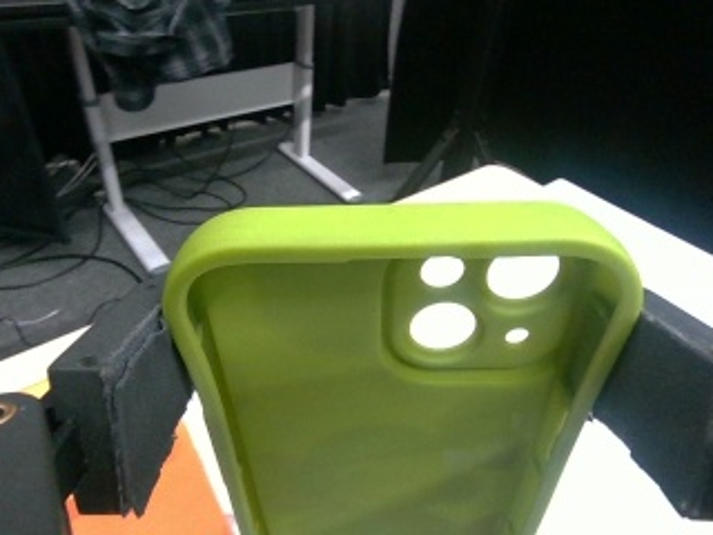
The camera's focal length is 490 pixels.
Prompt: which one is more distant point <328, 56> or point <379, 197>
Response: Point <328, 56>.

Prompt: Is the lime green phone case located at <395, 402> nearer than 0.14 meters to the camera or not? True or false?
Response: True.

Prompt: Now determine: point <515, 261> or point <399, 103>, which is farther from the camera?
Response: Point <399, 103>.

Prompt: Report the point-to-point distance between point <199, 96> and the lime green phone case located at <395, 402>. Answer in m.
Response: 1.78 meters.

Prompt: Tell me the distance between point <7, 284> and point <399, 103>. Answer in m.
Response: 1.33 meters.

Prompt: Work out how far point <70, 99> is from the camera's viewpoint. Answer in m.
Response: 1.56 meters.

